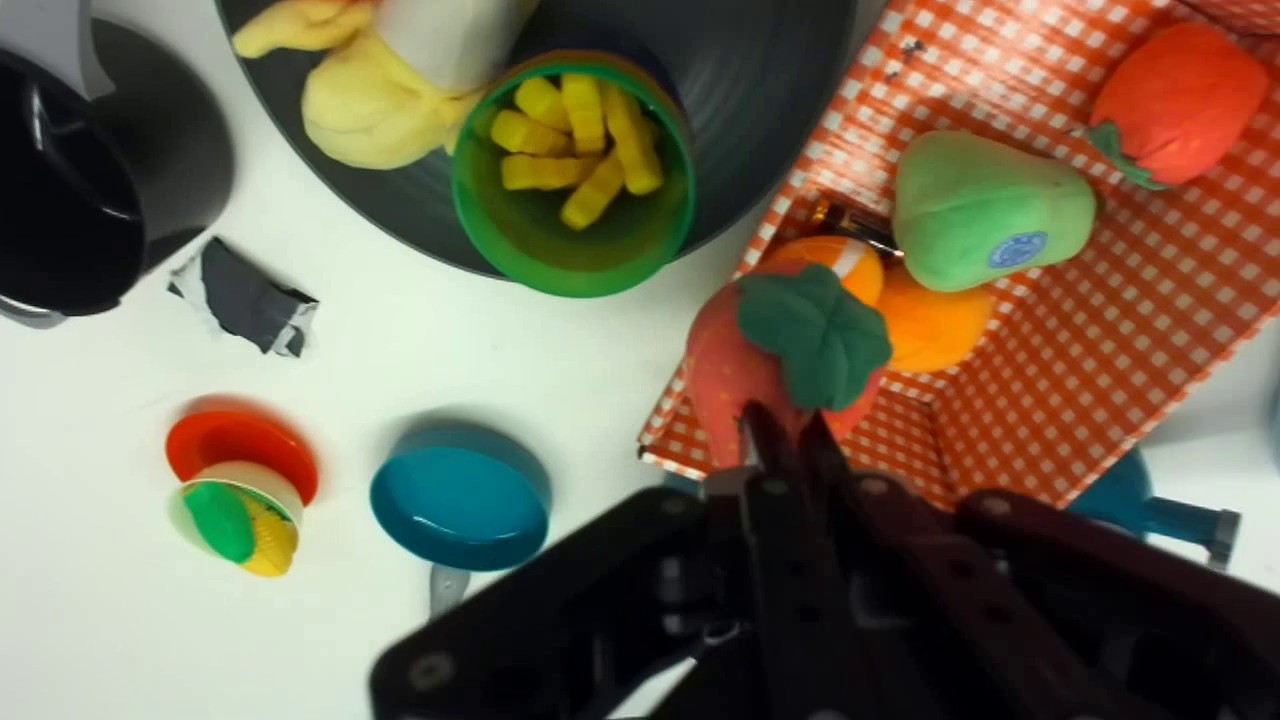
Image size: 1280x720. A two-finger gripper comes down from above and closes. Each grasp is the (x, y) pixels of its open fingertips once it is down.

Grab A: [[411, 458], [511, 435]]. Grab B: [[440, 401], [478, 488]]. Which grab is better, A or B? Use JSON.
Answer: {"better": "B", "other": "slips"}

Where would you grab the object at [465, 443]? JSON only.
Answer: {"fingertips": [[426, 489], [428, 406]]}

